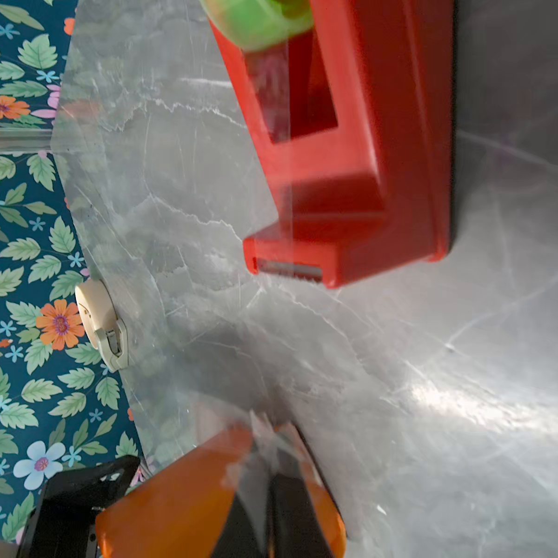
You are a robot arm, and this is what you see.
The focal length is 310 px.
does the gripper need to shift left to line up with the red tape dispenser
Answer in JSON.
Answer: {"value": false}
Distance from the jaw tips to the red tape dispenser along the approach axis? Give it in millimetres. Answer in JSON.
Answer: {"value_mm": 36}
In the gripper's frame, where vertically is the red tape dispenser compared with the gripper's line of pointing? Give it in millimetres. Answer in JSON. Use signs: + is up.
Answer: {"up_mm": 95}
